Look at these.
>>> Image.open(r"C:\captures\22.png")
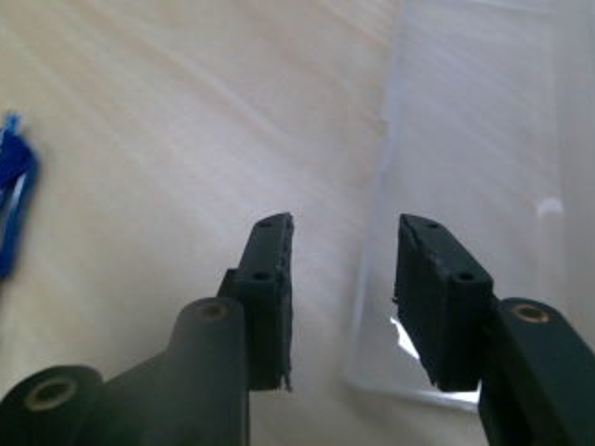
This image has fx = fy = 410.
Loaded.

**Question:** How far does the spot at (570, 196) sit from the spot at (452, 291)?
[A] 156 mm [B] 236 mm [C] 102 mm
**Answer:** [C] 102 mm

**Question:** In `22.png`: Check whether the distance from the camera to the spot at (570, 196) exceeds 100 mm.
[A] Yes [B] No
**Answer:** [A] Yes

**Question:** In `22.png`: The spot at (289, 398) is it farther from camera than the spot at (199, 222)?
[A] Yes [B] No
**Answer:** [B] No

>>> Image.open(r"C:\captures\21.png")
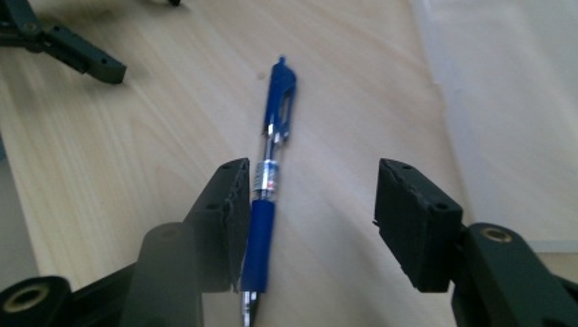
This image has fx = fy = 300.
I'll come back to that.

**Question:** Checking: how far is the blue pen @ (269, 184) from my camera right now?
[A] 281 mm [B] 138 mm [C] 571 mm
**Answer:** [B] 138 mm

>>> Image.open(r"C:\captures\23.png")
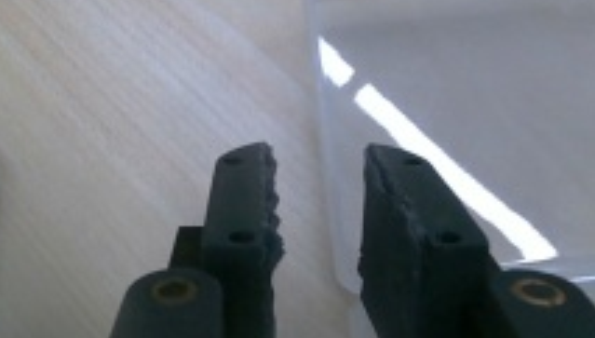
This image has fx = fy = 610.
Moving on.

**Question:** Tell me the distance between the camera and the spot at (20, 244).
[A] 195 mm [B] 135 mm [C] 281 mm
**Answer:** [B] 135 mm

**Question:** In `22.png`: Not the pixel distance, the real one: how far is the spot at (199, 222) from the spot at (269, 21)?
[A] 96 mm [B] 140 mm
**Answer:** [A] 96 mm

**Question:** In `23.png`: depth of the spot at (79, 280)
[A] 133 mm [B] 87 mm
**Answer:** [A] 133 mm

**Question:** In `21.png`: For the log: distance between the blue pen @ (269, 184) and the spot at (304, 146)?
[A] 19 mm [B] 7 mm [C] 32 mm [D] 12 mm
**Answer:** [C] 32 mm

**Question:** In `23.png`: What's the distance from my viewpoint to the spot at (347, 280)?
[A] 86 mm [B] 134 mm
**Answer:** [B] 134 mm

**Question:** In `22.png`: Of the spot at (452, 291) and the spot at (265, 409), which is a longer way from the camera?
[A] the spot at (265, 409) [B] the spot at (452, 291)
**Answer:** [A] the spot at (265, 409)

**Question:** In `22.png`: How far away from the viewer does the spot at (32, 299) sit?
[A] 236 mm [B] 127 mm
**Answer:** [B] 127 mm

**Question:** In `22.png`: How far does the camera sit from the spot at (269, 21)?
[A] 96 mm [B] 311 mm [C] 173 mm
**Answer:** [C] 173 mm

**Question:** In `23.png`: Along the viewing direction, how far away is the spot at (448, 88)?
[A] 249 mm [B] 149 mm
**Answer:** [B] 149 mm

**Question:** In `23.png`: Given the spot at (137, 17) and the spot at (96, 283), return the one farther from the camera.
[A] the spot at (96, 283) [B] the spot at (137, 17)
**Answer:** [B] the spot at (137, 17)

